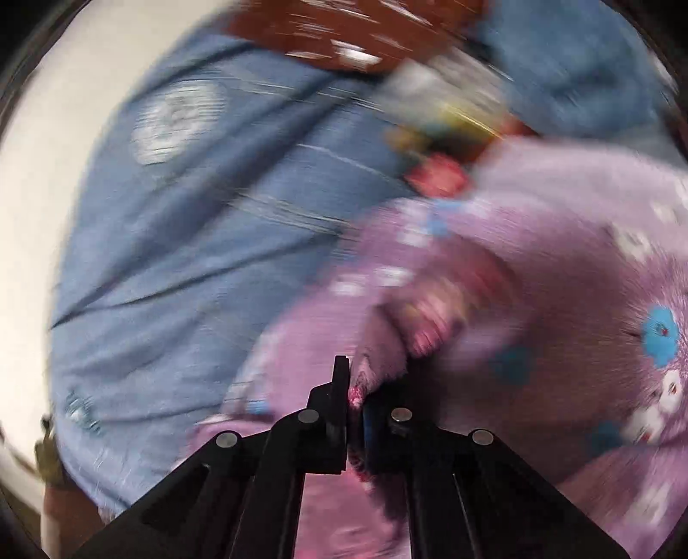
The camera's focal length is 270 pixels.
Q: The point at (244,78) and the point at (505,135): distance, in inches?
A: 11.8in
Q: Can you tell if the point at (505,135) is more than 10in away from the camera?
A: no
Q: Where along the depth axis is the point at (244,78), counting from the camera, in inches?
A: 8.9in
